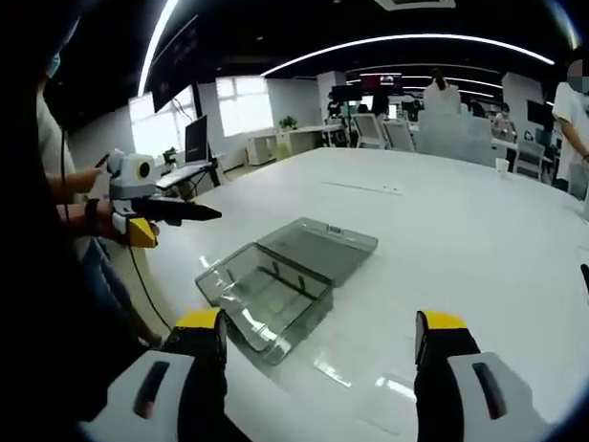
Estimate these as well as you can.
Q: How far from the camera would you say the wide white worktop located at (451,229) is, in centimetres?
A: 31.3 cm
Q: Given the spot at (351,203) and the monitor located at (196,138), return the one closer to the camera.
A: the spot at (351,203)
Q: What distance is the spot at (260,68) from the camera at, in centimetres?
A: 409.1 cm
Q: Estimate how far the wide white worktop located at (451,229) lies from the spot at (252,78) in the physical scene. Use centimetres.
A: 584.8 cm
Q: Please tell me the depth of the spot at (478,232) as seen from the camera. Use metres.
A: 0.278 m
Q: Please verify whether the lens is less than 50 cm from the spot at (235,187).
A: no
